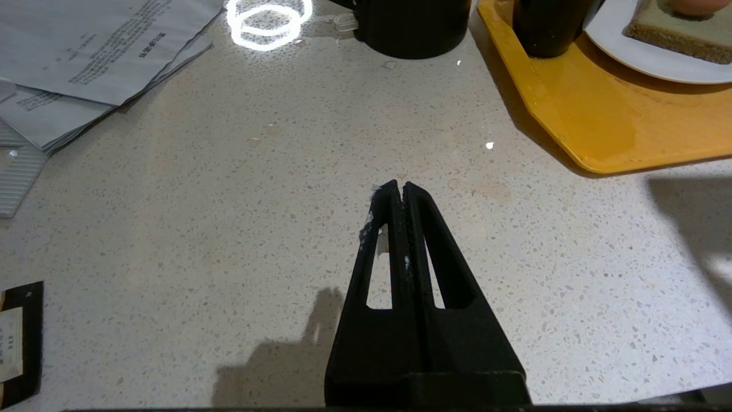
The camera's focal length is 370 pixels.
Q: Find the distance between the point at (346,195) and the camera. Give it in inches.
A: 12.9
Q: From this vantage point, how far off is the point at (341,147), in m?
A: 0.355
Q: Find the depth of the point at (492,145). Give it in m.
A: 0.353
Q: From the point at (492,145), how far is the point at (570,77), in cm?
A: 13.7
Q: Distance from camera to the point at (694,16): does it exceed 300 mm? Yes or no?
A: yes
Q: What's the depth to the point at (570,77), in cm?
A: 39.7
